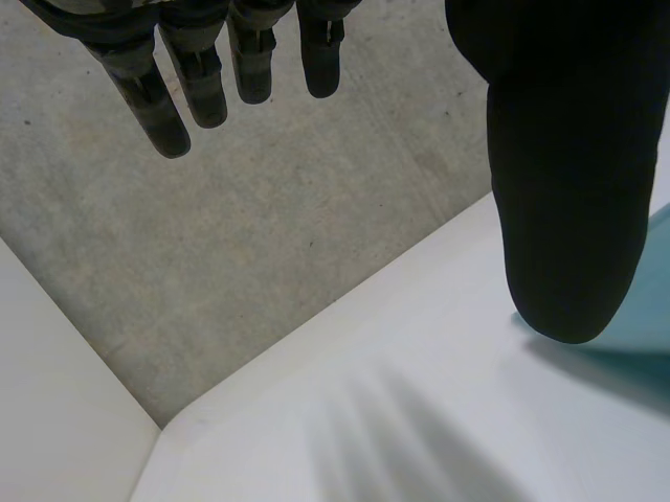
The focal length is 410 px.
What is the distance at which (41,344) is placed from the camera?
50.1 centimetres

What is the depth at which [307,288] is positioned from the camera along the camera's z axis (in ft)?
2.190

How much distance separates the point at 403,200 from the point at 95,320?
0.512m

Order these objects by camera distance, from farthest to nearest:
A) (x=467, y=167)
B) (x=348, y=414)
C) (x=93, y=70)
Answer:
(x=467, y=167)
(x=93, y=70)
(x=348, y=414)

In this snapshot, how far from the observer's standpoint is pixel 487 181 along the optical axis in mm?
708

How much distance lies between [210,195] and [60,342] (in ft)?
0.932

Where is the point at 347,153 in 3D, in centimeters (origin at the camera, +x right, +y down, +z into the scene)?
(1.8, -16.2, 65.8)

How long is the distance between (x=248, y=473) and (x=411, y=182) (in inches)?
19.20

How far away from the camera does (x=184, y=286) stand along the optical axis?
0.631 metres

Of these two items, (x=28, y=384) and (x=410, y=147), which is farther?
(x=410, y=147)

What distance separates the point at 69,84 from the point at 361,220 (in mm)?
469

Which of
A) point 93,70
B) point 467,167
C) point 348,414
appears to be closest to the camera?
point 348,414

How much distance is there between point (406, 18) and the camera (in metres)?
0.653

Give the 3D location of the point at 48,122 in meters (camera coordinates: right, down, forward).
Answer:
(-0.407, -0.187, 0.576)

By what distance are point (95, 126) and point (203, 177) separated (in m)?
0.165

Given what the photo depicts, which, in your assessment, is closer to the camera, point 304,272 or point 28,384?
point 28,384

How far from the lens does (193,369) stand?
25.41 inches

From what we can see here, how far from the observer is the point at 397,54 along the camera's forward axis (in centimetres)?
65.6

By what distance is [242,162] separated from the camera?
630 mm

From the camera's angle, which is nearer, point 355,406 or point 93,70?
point 355,406

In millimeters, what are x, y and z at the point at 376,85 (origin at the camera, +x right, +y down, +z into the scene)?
(64, -271, 655)

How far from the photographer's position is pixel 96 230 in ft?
1.970

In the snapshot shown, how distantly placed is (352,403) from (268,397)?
15.0cm
